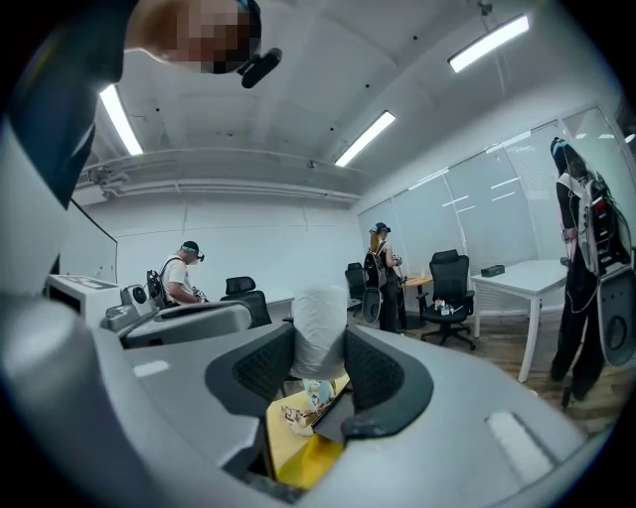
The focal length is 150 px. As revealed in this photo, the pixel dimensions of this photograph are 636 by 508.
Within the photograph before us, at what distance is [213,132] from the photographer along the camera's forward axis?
5.696ft

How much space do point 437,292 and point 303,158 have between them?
8.561ft

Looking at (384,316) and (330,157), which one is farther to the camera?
(330,157)

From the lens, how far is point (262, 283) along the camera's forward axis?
2425 millimetres

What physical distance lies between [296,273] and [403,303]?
187.4 cm

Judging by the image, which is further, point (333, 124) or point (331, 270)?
point (331, 270)

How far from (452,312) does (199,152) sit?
4.097m

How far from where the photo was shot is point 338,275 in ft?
10.441

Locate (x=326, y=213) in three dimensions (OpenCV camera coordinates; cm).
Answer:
(13.7, -83.7, 331.9)

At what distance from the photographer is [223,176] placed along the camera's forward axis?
2.263 m

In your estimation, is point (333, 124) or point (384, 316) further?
point (333, 124)

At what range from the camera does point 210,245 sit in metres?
2.101

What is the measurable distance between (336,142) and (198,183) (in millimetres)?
2387

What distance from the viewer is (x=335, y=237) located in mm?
3306

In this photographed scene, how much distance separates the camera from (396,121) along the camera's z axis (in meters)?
1.918

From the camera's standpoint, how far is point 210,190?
6.304ft

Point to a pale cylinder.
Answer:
[318,332]

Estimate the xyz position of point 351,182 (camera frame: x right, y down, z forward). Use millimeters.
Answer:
(765, -1704, 3472)
